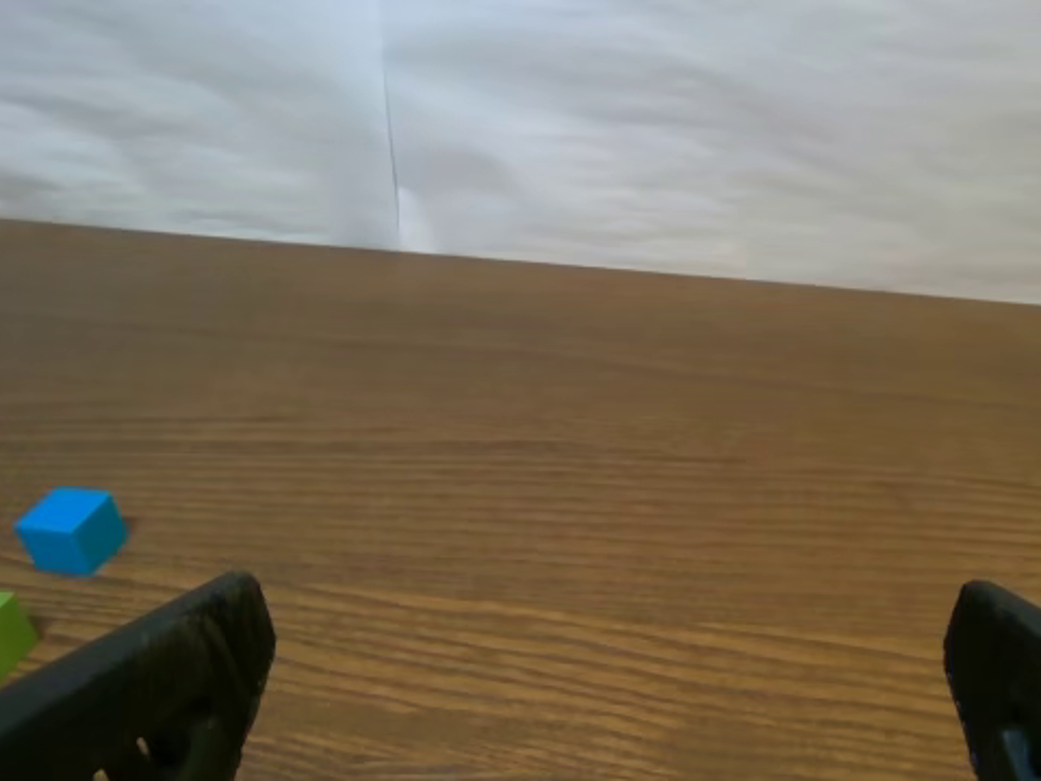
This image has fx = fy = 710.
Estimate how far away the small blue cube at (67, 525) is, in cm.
32.2
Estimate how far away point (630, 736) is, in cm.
26.2
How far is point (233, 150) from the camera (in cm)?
61.3
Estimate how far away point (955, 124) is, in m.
0.545
